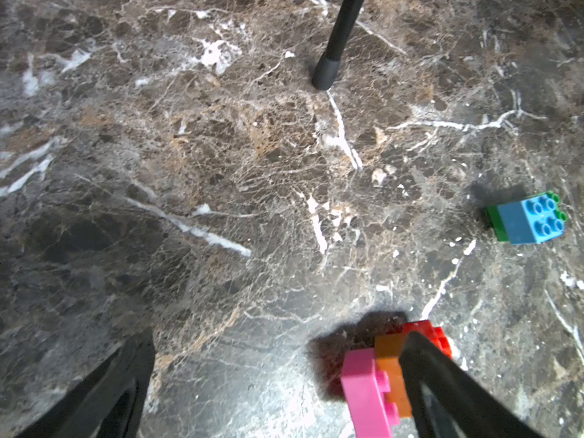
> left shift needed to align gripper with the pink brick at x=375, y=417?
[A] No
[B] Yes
A
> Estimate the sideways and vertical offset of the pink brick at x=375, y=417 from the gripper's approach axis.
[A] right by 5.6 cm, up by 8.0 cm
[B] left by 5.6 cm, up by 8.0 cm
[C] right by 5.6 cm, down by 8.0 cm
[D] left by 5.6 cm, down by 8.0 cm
C
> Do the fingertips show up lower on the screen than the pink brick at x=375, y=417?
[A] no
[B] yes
A
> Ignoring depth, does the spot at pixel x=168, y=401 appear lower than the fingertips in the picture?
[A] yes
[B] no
A
